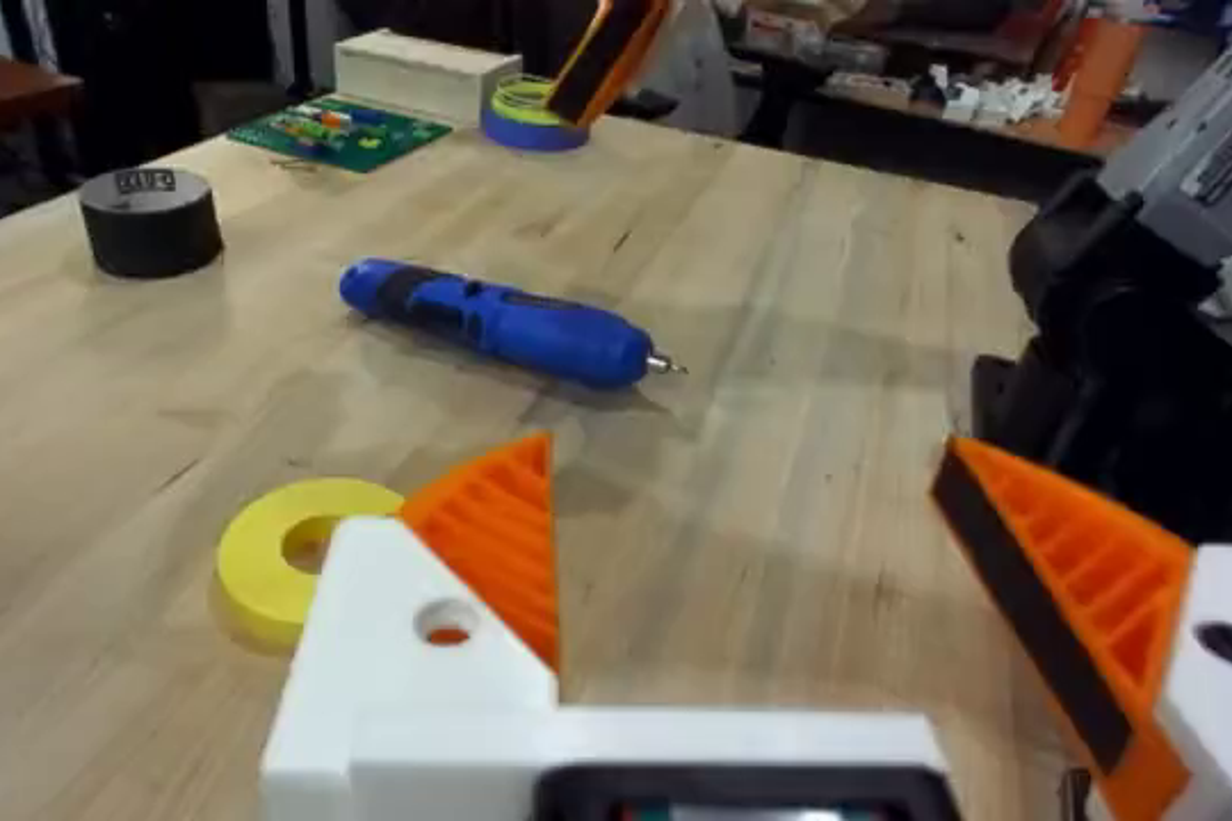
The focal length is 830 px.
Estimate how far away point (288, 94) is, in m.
2.522
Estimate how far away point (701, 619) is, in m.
0.368
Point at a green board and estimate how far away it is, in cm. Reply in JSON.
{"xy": [384, 135], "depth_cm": 83.4}
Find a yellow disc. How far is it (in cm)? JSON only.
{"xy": [288, 521], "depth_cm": 37.3}
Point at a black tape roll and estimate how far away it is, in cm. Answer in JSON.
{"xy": [151, 220], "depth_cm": 55.0}
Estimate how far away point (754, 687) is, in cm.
34.2
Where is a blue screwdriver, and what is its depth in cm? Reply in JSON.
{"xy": [571, 340], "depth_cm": 48.6}
